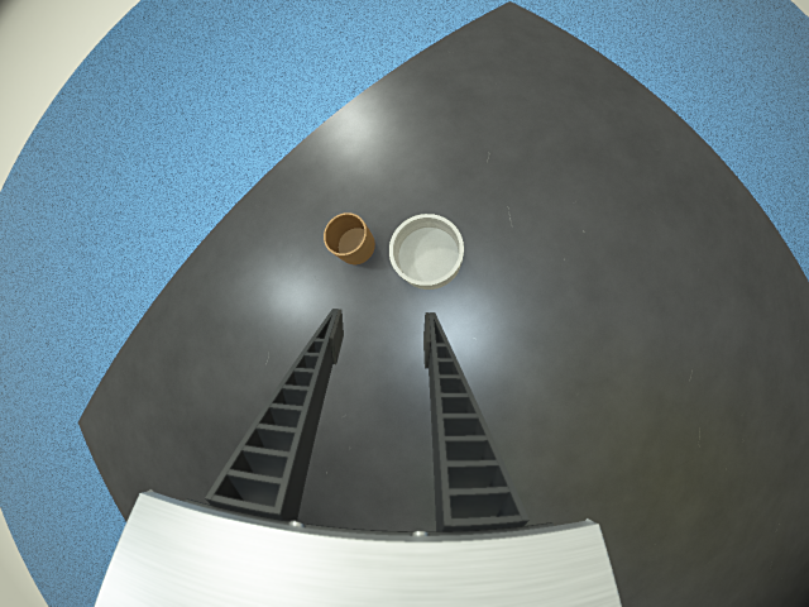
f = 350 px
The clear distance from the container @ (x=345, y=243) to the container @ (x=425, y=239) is 0.02 meters.
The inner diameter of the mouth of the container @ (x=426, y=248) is 0.05 meters.
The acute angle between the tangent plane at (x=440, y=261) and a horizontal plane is 0 degrees.
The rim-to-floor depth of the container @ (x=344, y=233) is 0.03 meters.
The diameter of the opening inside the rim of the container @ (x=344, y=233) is 0.03 meters.
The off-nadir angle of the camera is 13 degrees.
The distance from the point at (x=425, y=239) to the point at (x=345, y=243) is 0.07 meters.
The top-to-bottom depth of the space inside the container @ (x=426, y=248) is 0.02 meters.
